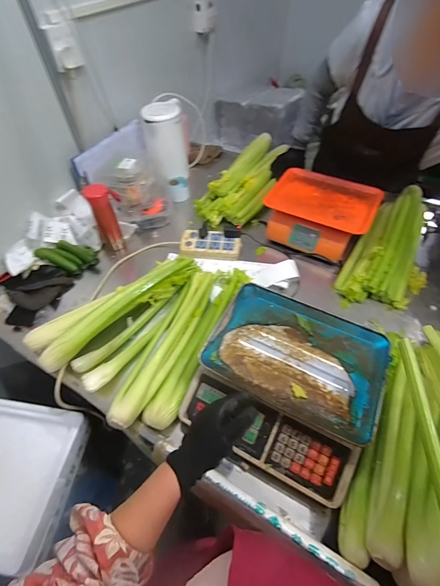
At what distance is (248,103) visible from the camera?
1289mm

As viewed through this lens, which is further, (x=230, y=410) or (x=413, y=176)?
(x=413, y=176)

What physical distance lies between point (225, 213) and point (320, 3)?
4.735 ft

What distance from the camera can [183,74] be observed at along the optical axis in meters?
1.192

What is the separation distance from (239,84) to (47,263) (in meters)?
1.946

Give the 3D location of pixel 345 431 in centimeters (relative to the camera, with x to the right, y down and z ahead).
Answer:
(21.0, 23.3, 48.2)

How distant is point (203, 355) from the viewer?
21.89 inches

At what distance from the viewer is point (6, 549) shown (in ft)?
1.802

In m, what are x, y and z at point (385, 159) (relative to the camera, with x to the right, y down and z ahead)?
(0.461, -0.373, 0.822)

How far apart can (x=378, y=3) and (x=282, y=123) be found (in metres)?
0.657

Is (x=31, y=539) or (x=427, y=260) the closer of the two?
(x=31, y=539)

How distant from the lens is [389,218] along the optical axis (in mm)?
872

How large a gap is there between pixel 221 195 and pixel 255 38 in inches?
58.53

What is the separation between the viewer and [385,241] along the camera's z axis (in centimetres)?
81.2

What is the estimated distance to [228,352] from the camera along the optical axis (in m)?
0.572

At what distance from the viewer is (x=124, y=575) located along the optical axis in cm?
27.6

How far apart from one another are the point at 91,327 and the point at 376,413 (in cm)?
60.1

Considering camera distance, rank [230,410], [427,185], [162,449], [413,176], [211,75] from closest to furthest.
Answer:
[230,410], [162,449], [413,176], [211,75], [427,185]

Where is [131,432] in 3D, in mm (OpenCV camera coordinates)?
(-180, 282, 561)

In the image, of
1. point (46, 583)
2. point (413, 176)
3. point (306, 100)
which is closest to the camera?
point (46, 583)

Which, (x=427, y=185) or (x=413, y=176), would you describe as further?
(x=427, y=185)

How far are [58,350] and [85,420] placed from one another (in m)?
0.205

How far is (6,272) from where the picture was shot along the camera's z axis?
75.0 cm
